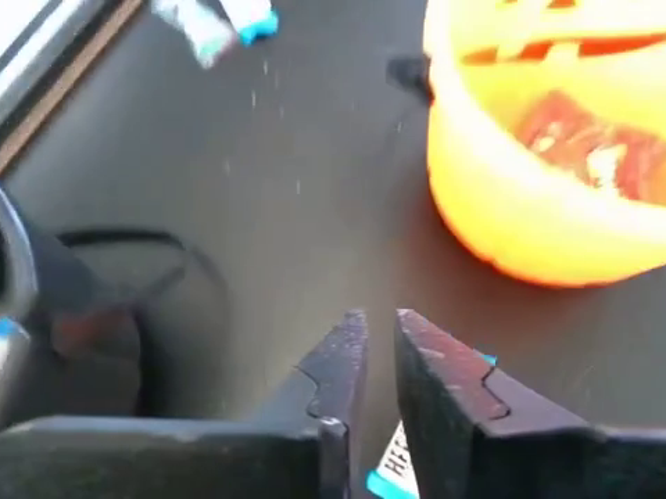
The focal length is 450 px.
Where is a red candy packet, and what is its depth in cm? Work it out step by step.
Position in the image: (605, 151)
Edge pixels: (528, 117), (649, 172)
Apparent size = √((649 − 528)² + (172 − 117)²) = 133 px
Actual size ≈ 7.6 cm
Distance = focal length × actual size / apparent size = 450 × 7.6 / 133 = 25.7 cm
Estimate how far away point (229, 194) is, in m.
0.309
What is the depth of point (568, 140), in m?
0.267
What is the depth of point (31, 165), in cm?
33.2
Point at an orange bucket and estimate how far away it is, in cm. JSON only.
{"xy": [565, 236], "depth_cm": 17.5}
